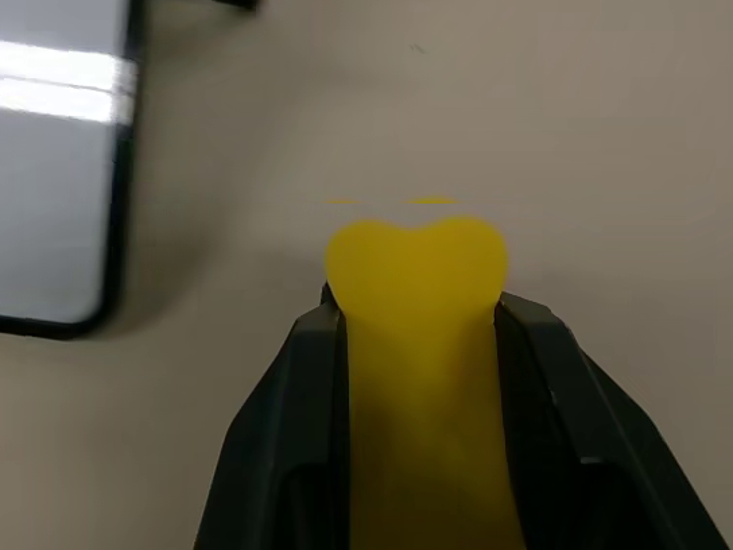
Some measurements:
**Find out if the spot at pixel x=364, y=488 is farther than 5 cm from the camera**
yes

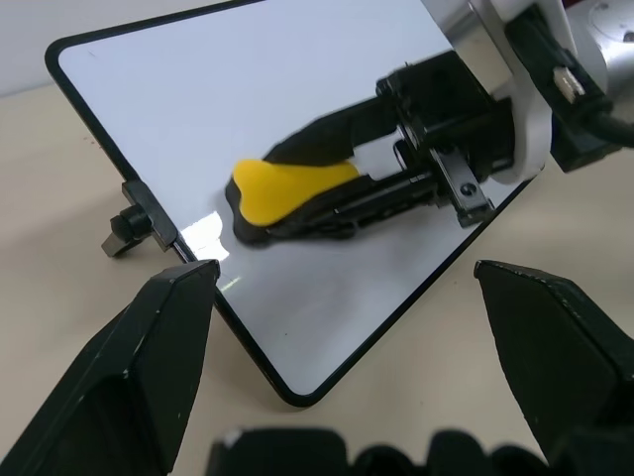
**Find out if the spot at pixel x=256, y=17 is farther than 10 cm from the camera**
yes

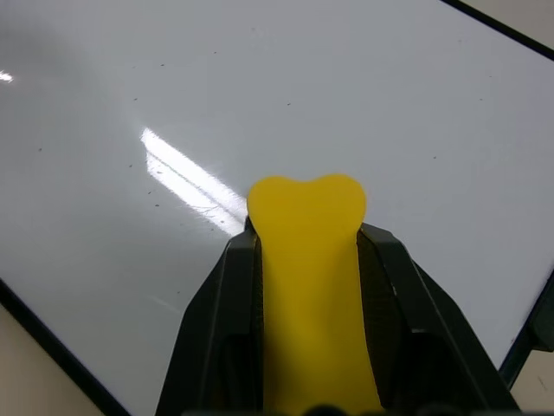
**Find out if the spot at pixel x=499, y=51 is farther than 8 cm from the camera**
yes

